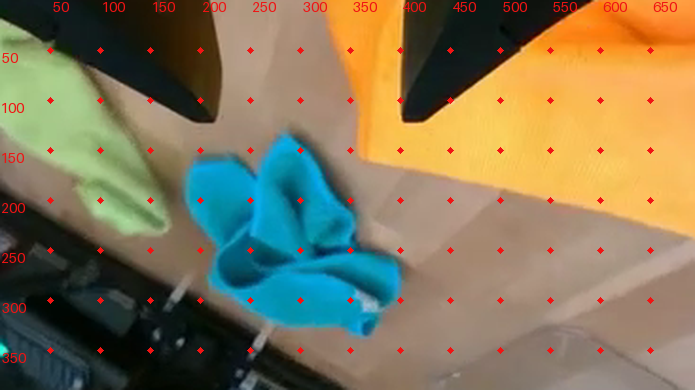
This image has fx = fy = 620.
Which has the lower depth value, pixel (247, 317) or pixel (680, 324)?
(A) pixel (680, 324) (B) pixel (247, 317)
A
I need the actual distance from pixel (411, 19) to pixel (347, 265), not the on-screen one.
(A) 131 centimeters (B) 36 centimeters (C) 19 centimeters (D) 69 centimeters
B
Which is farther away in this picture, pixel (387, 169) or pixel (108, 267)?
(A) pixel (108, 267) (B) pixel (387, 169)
A
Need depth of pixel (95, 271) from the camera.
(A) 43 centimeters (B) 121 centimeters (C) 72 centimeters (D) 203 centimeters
C
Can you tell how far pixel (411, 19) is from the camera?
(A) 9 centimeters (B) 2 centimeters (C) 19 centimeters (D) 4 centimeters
A
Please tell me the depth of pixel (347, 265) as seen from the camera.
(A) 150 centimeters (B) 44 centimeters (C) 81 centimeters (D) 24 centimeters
B
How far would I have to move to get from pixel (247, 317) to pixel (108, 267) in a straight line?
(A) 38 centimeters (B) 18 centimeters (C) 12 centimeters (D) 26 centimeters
B
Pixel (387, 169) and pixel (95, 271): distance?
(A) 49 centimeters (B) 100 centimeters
A
